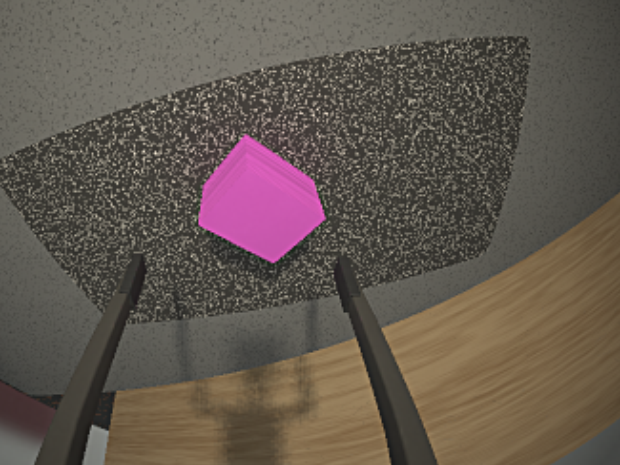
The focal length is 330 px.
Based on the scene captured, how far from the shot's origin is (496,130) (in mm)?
205

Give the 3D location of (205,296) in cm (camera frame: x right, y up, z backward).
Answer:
(-8.9, -5.7, -27.1)

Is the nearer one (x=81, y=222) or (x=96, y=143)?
(x=96, y=143)

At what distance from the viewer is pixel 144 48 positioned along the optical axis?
130mm

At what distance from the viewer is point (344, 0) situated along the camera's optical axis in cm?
13.4

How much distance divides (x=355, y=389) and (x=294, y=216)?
51.6 cm

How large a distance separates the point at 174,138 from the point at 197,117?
0.75 inches

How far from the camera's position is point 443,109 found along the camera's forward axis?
18.7 centimetres

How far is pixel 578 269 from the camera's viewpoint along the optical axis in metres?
0.509

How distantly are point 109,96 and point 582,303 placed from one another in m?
0.744

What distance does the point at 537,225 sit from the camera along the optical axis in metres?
0.295

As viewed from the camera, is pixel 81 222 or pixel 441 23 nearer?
pixel 441 23

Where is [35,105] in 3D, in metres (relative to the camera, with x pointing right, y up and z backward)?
(-0.157, 0.072, -0.131)

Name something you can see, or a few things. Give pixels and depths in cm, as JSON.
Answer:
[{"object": "block", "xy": [260, 201], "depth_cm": 16.3}]

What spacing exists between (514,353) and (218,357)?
19.61 inches

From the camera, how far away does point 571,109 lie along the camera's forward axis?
0.204m

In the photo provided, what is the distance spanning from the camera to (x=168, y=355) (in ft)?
1.134

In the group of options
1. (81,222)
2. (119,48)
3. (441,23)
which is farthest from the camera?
(81,222)
